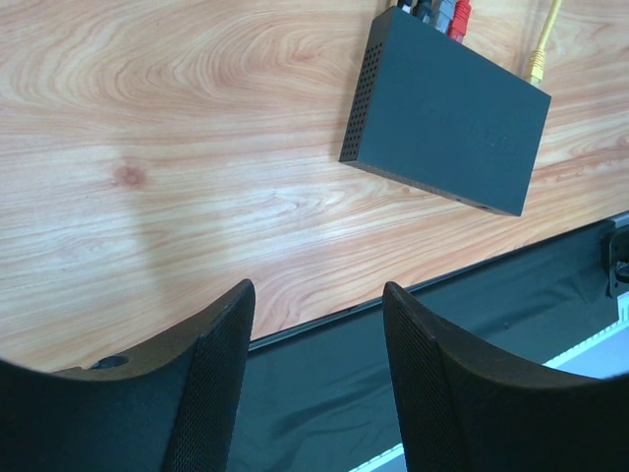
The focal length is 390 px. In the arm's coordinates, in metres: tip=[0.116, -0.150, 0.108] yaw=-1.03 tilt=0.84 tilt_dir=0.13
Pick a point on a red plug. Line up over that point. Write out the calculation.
Red plug: at (457, 29)
Spot straight below the gripper: (253, 254)
Error right in the image ~ 0.141 m
Error up in the image ~ 0.153 m
Image right, in the arm's axes = (cos(yaw), sin(yaw)) = (cos(-1.03), sin(-1.03)) = (0.515, -0.857)
Image up, in the arm's axes = (-sin(yaw), cos(yaw)) = (0.857, 0.515)
Move = error right * image right + error up * image up = 0.141 * (0.515, -0.857) + 0.153 * (0.857, 0.515) = (0.204, -0.042) m
Target = tip + move = (0.116, -0.150) + (0.204, -0.042) = (0.320, -0.192) m
Length of the move = sqrt(0.204**2 + (-0.042)**2) = 0.208 m
Lined up to begin with (within 0.02 m)? 0.208 >= 0.02, so no
